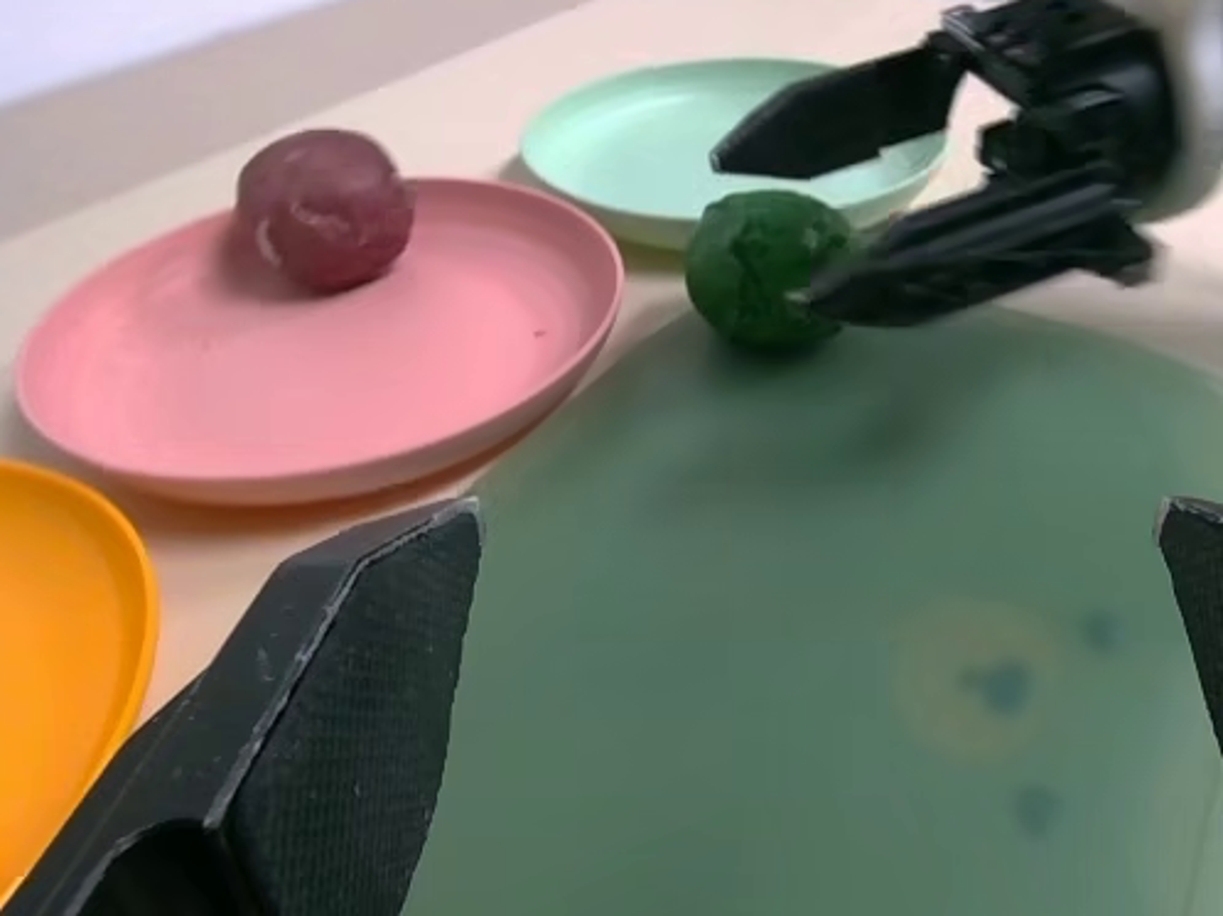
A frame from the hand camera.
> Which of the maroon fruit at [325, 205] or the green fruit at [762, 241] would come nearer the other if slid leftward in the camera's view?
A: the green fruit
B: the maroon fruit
A
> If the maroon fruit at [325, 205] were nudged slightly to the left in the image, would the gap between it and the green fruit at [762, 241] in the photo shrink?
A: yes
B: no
B
